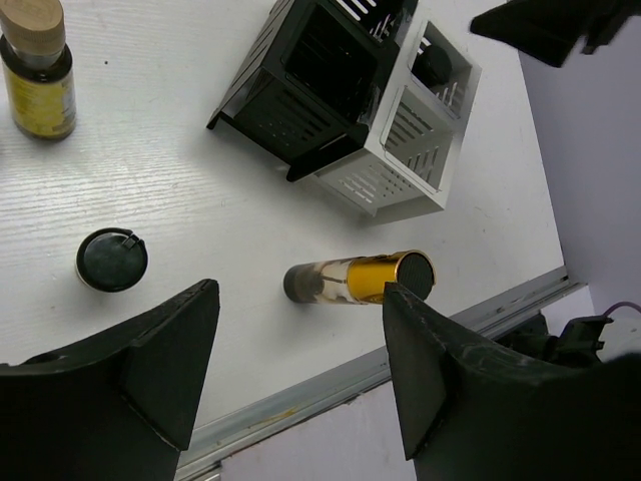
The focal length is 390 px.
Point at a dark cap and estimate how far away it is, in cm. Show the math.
Position in the image: (112, 260)
Opposite edges: (112, 227), (112, 292)
Apparent span = 292 - 227 = 65 px
Physical span ≈ 4.1 cm
Depth = focal length · physical span / apparent span = 390 · 4.1 / 65 = 24.6 cm
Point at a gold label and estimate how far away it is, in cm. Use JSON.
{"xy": [43, 107], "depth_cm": 26.8}
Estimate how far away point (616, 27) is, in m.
0.278
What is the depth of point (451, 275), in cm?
57.2
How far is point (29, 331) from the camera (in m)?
0.304
